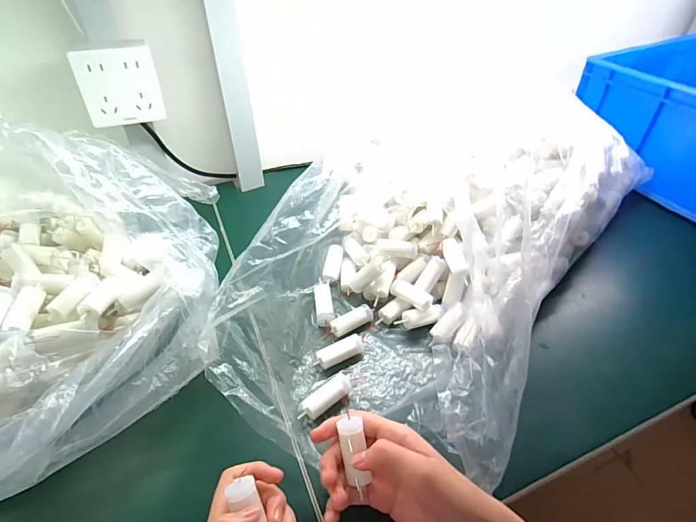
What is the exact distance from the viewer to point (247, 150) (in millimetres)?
654

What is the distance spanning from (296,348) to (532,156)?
1.258 feet

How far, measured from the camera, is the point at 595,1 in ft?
3.69

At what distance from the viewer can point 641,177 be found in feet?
2.09

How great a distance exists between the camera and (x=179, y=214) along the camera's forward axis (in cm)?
44.7

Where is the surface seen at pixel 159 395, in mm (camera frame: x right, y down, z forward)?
(-164, 117, 358)

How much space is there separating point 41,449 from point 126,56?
42.4 centimetres

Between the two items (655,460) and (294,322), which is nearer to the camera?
(294,322)

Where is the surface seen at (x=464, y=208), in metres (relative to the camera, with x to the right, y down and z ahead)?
(0.141, -0.064, 0.495)

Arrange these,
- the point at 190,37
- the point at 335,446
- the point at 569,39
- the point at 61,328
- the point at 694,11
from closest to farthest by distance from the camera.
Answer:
the point at 335,446 → the point at 61,328 → the point at 190,37 → the point at 694,11 → the point at 569,39

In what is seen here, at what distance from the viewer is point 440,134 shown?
61.4 centimetres

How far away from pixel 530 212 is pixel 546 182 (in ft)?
0.20

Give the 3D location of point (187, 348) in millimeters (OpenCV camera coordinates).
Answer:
(-151, 83, 387)

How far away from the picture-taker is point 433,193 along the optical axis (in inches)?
20.73

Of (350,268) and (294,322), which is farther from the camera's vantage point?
(350,268)

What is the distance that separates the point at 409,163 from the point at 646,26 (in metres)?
0.92

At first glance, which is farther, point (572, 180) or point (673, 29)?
point (673, 29)

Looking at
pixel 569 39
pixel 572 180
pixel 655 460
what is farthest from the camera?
pixel 569 39

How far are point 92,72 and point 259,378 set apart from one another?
0.41 m

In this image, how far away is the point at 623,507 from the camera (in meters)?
1.06

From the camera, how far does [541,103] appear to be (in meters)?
0.60

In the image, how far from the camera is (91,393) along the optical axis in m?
0.33

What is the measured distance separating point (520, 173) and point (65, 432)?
52.9 cm
